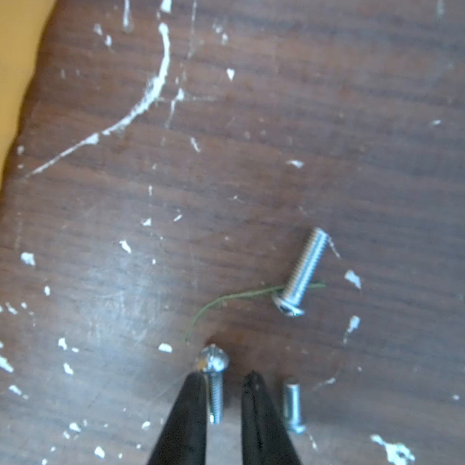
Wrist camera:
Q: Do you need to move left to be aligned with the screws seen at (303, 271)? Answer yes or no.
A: no
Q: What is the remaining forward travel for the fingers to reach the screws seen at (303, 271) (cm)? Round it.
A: approx. 1cm
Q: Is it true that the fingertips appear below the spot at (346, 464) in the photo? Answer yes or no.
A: no
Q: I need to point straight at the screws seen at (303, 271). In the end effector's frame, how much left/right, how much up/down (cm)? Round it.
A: 2cm to the right, then 3cm up
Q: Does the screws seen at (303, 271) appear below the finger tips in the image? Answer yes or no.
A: no
